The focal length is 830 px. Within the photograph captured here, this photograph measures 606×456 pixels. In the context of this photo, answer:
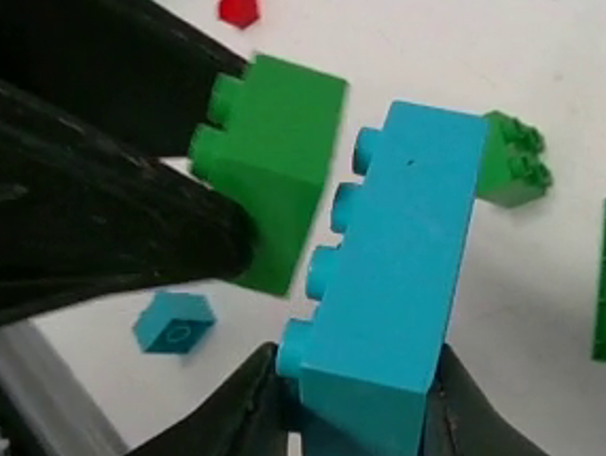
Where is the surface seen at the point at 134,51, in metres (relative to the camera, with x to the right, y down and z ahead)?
(-0.033, -0.034, 0.169)

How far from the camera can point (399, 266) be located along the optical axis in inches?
5.14

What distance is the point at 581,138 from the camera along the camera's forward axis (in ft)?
1.105

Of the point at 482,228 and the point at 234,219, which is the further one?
the point at 482,228

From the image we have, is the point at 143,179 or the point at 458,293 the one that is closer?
the point at 143,179

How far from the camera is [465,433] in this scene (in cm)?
9.8

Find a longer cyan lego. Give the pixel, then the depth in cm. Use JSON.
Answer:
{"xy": [399, 270], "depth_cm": 13.0}

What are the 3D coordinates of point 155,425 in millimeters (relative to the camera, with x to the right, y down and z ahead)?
(-87, 119, 504)

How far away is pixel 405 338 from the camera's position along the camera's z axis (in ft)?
0.397

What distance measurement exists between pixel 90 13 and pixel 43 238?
4.6 cm

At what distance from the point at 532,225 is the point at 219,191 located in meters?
0.229

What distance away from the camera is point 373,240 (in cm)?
13.5

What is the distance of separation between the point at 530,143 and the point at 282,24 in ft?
0.612

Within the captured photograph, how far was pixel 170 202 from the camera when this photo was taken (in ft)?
0.464

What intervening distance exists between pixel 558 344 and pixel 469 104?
11.8 cm

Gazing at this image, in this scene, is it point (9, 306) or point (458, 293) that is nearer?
point (9, 306)

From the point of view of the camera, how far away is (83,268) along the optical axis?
0.154 m

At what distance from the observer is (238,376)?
0.415 feet
